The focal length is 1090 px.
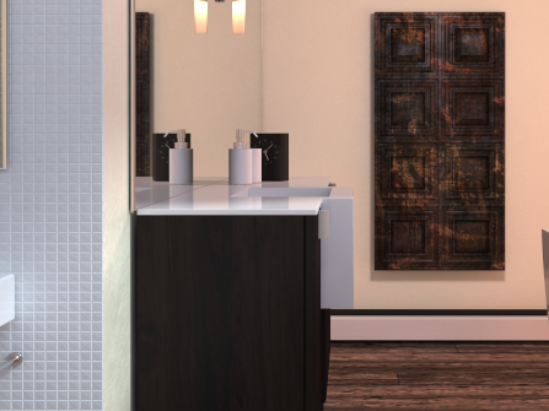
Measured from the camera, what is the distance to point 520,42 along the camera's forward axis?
17.4 ft

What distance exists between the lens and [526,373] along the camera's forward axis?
4567 mm

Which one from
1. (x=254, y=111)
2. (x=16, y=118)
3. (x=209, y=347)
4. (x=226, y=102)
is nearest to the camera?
(x=16, y=118)

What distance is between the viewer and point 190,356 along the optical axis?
226 centimetres

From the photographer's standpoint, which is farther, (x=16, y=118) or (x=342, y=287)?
(x=342, y=287)

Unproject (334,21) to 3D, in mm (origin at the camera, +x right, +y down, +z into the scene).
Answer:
(300, -918, 5375)

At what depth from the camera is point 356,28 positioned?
17.6ft

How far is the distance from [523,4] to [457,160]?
85 cm

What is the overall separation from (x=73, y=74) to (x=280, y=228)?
529mm

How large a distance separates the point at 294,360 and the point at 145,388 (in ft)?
1.02

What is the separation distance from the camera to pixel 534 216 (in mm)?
5365

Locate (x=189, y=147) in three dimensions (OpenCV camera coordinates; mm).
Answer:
(-228, -157, 2962)

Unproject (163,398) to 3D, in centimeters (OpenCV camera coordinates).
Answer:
(-22, 39, 227)

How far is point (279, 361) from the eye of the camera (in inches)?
88.3

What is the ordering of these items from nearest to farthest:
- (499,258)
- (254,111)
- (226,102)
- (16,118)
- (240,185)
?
(16,118), (240,185), (226,102), (254,111), (499,258)

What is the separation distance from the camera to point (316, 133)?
5.41 meters

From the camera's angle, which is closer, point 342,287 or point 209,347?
point 209,347

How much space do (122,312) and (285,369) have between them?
0.35 m

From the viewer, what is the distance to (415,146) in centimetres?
532

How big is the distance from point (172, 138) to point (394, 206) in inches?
111

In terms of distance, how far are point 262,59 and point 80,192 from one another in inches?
138

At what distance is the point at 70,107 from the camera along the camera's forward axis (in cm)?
198

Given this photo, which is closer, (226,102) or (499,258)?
(226,102)
